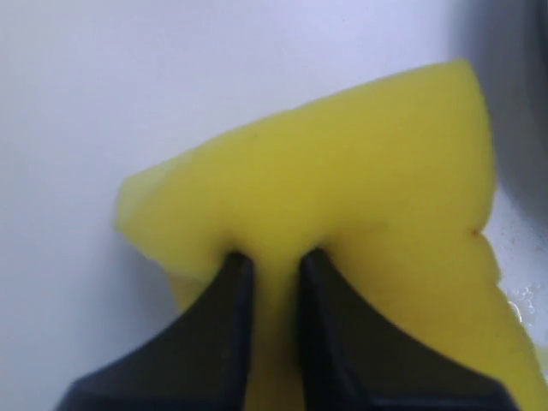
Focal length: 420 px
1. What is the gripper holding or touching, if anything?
It appears to be pinching a soft yellow item that looks like a cloth or sponge.
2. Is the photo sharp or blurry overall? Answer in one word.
Blurry
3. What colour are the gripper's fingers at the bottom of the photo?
Black or dark grey
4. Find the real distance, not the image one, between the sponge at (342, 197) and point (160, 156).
That's roughly 7.2 cm.
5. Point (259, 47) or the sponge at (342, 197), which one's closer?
The sponge at (342, 197) sits closer.
